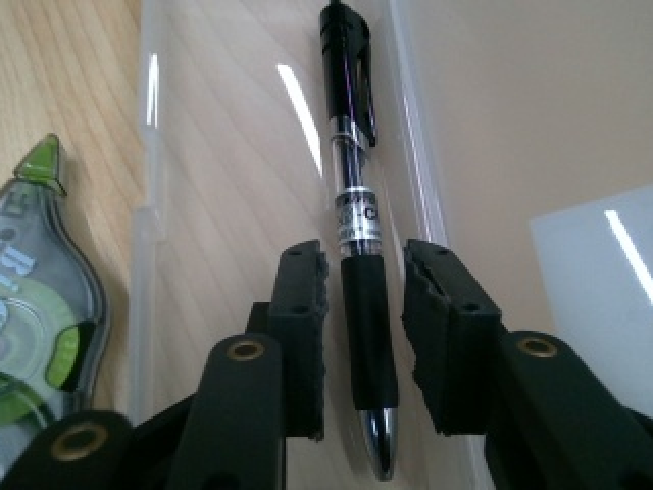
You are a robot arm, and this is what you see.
Find out if the surface at column 290, row 229 is farther than 6 cm from the camera
Yes
Depth estimate for the surface at column 305, row 135, please.
I'd estimate 13.9 cm.
From where this photo was taken, how far away is the surface at column 54, row 413?
Its depth is about 8.9 cm.
Estimate the distance from the camera to the surface at column 264, row 21.
It's roughly 14.9 cm from the lens.
Could you estimate how far the surface at column 9, row 397 is from the camera?
The depth is 8.7 cm.
how far away is the surface at column 576, row 52 from the camera in this shot
That's 18.0 cm.
Estimate the camera's range to the surface at column 15, row 254.
About 9.6 cm from the camera.
